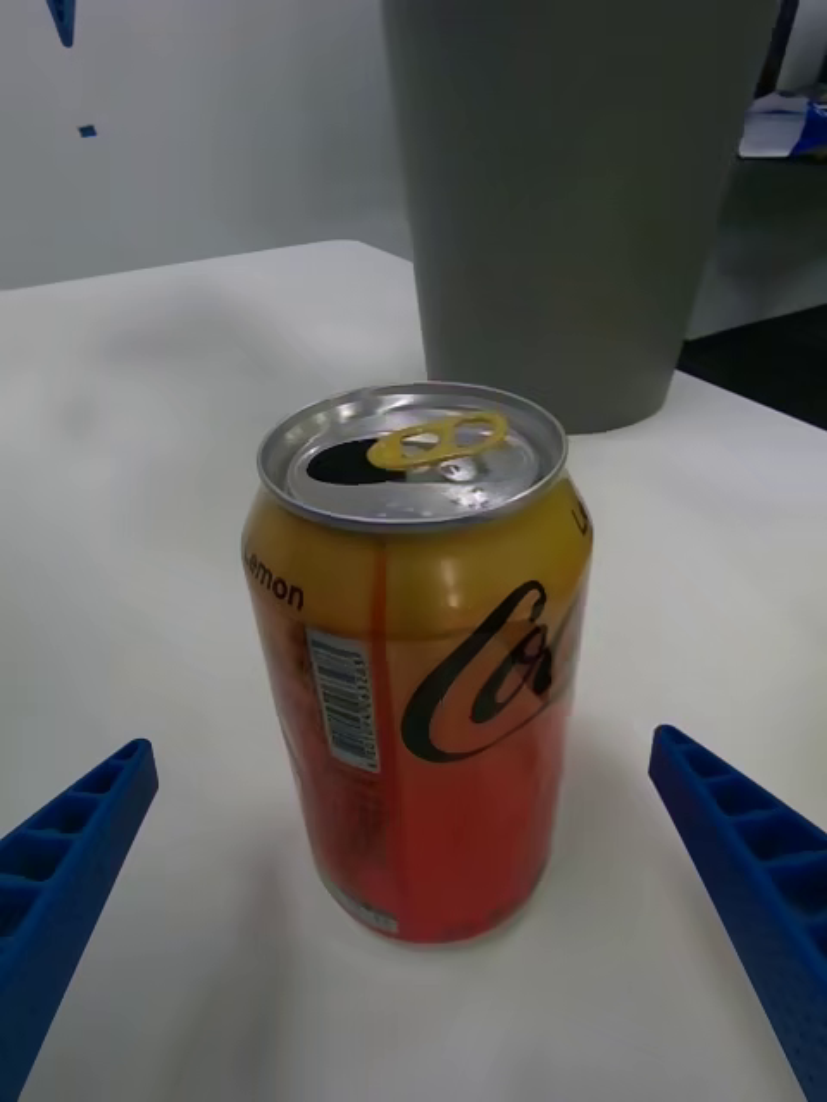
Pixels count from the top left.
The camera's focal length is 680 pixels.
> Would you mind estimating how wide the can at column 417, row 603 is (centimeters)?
Roughly 6.0 cm.
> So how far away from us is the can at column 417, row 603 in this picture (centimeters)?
Roughly 10.3 cm.
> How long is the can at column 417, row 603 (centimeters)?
Roughly 12.7 cm.
